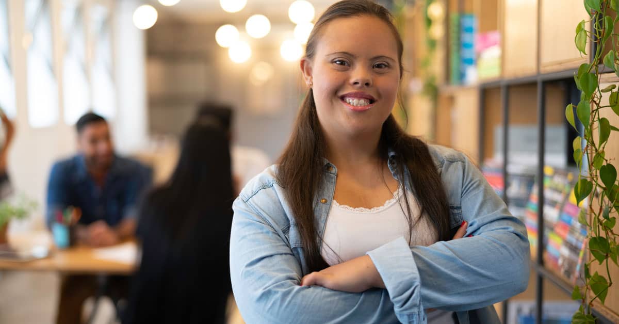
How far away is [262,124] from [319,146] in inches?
373

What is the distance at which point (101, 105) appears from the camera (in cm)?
806

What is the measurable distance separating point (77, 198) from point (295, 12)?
8.78 feet

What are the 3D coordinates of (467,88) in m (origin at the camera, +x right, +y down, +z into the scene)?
(0.81, -0.38, 2.95)

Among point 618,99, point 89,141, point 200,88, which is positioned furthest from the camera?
point 200,88

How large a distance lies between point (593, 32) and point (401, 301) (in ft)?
2.63

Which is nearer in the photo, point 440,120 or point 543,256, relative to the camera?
point 543,256

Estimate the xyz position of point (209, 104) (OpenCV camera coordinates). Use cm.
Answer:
(-67, -38, 385)

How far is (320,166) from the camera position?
1.30m

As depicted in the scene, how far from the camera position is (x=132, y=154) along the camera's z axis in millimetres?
5672

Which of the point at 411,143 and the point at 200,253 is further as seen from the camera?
the point at 200,253

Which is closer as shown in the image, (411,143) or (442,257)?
(442,257)

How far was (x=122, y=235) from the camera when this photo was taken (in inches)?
128

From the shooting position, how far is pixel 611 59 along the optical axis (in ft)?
3.49

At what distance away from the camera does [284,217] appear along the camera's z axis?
4.07 ft

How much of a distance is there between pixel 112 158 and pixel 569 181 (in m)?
2.76

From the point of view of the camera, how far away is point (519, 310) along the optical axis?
212 cm

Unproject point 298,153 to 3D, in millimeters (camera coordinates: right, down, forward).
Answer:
(-24, -20, 1319)

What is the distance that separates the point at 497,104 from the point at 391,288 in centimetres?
186

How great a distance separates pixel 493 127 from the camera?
8.98 feet

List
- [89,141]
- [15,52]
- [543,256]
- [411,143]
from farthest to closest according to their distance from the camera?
[15,52] → [89,141] → [543,256] → [411,143]

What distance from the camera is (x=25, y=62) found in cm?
523

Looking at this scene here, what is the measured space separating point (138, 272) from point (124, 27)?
23.6ft
